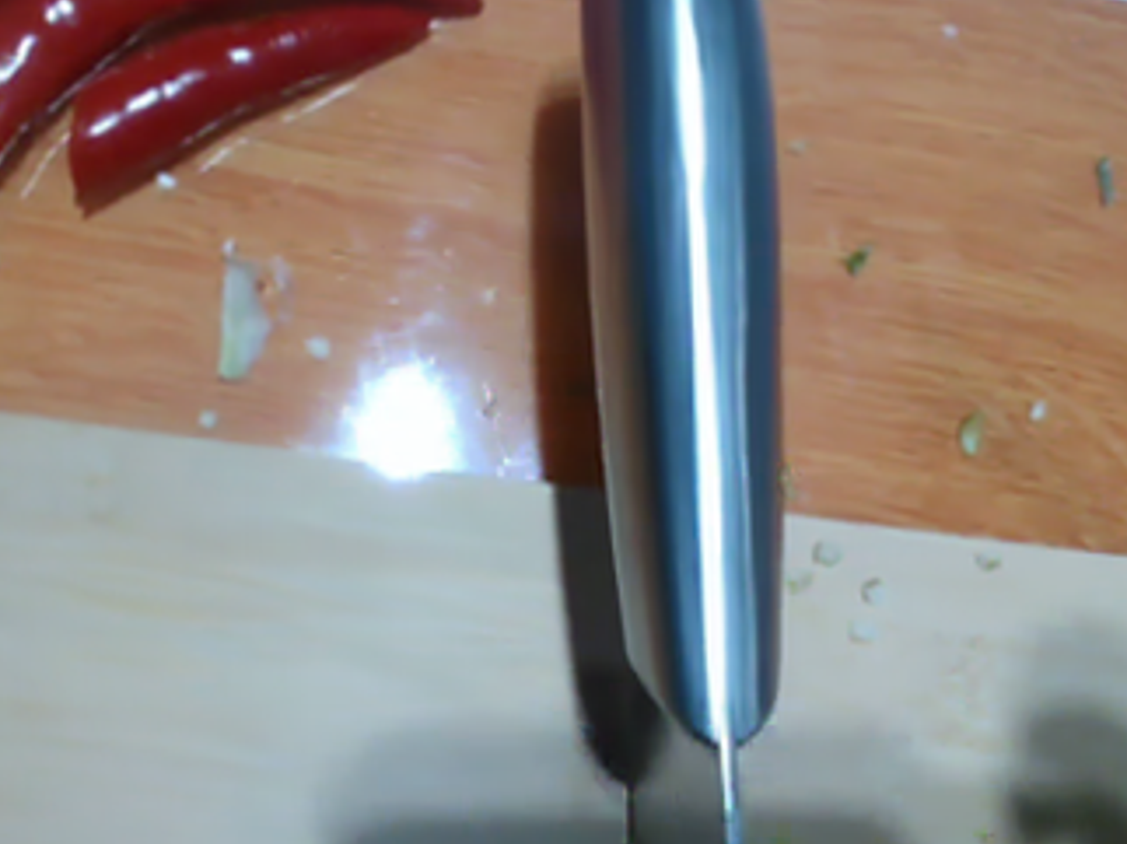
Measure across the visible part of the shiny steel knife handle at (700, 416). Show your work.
True size ≈ 2.0 cm
Edge pixels: (603, 420), (778, 414)
Apparent size = √((778 - 603)² + (420 - 414)²) = 175 px
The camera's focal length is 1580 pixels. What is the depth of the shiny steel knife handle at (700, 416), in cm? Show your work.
Distance = focal length × true size / apparent size = 1580 × 2.0 / 175 = 18.1 cm
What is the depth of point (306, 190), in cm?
29.0
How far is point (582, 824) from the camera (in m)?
0.27
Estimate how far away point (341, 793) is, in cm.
26.5
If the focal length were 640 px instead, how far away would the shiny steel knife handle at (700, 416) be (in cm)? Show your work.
Distance = focal length × true size / apparent size = 640 × 2.0 / 175 = 7.3 cm
